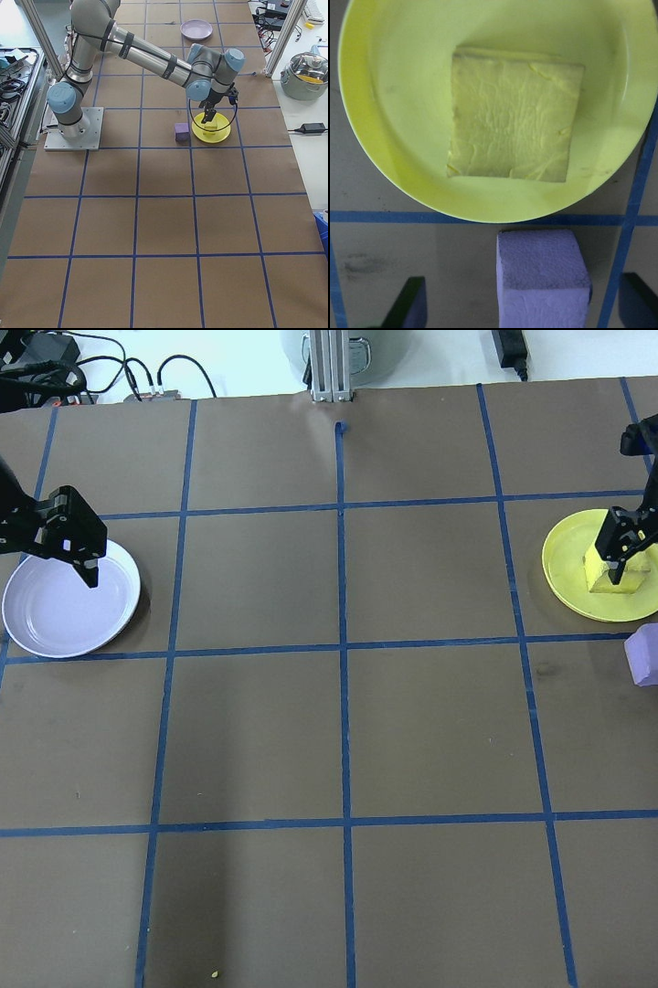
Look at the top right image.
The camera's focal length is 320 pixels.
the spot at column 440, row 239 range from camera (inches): 9.8
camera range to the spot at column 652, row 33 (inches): 6.9
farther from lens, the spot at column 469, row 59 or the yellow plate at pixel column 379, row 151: yellow plate at pixel column 379, row 151
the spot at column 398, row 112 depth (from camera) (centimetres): 20.3
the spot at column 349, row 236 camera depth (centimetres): 24.5
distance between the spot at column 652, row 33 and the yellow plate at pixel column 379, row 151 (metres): 0.175
